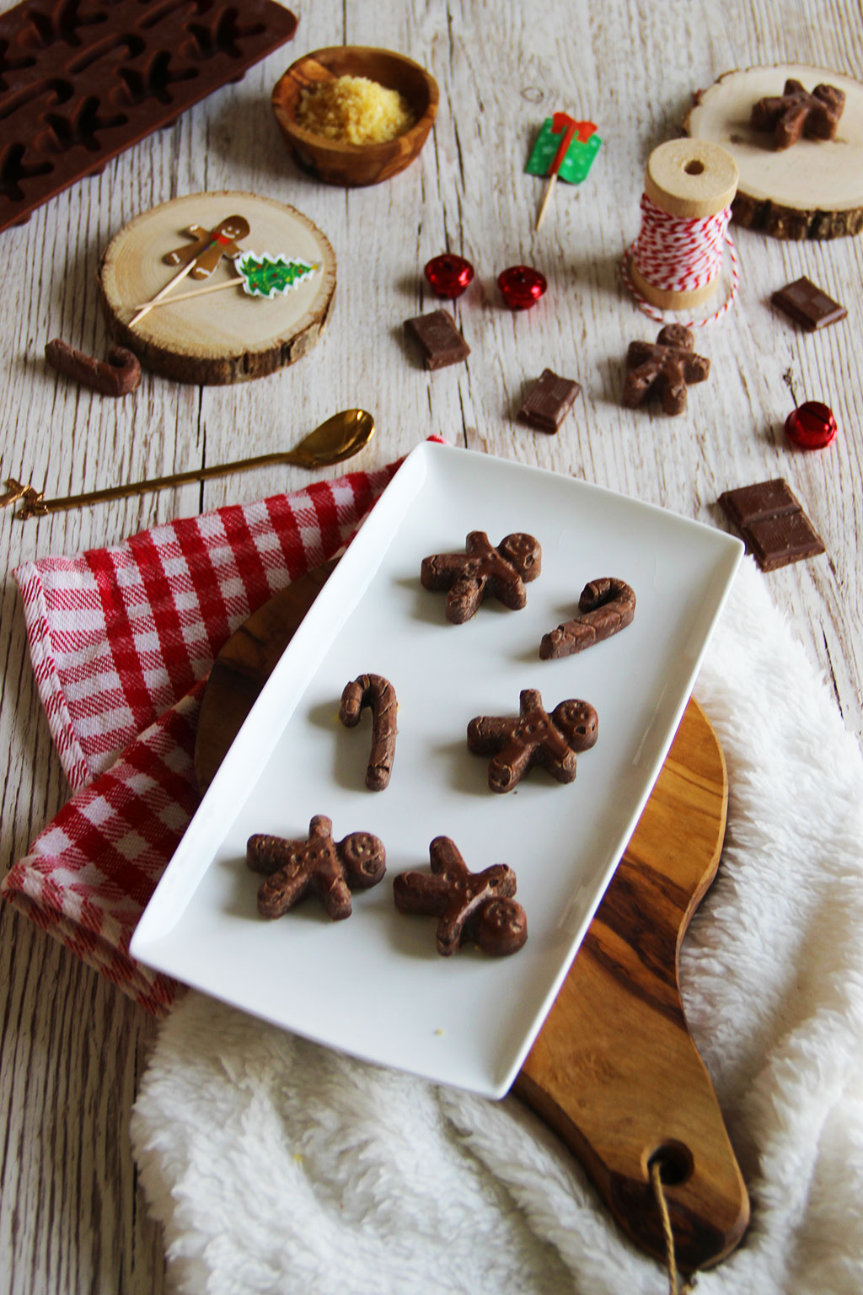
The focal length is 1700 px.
Which one is closer to the lens, the white rectangular plate or the wooden thread spool, in this image? Tell me briefly. Answer: I'd say the white rectangular plate.
What distance separates the wooden bowl located at (355, 154) from the camera (cm)? Tell me briefly. Answer: The camera is 71.5 centimetres from the wooden bowl located at (355, 154).
The spot at pixel (463, 265) or the spot at pixel (289, 859): which one is farther away from the camera? Tell me briefly. Answer: I'd go with the spot at pixel (463, 265).
For this image, is the camera closer to the spot at pixel (710, 427) or not, when compared with the spot at pixel (630, 70)? Answer: yes
The spot at pixel (710, 427) is how far from the white rectangular plate located at (437, 770) (cm)? Tell me briefly. Answer: It's about 22.2 centimetres.
How far does the wooden thread spool located at (683, 201) sit from the wooden bowl located at (355, 154) (cm)? Tell me briefly. Answer: The distance is about 14.9 centimetres.
